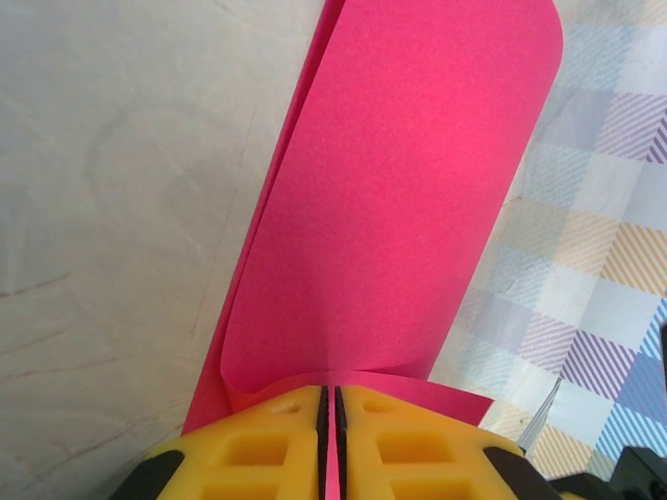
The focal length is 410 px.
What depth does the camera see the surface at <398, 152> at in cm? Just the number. 8.5
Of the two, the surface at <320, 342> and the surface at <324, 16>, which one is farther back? surface at <320, 342>
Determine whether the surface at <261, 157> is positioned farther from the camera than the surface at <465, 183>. no
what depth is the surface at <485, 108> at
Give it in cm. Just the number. 10.5
